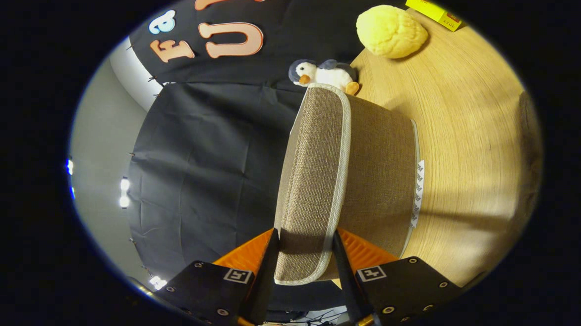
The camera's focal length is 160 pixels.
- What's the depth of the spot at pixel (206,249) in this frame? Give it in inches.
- 32.1 in.
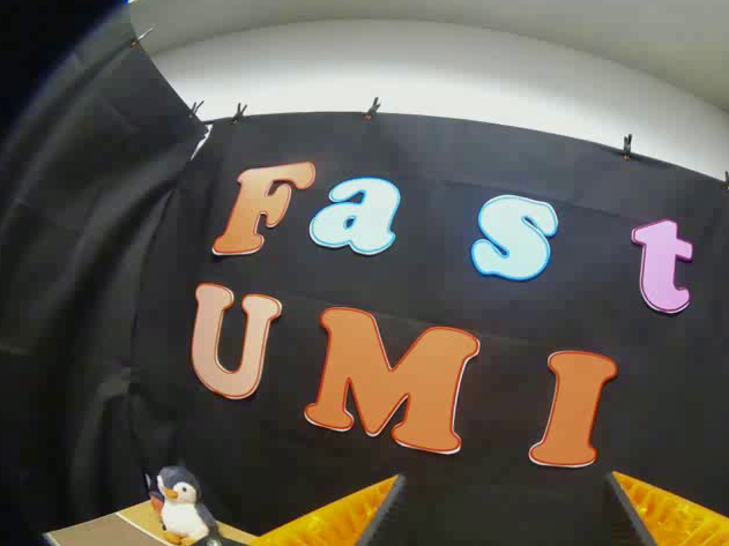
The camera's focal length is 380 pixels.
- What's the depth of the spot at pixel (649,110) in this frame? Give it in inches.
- 44.5 in.
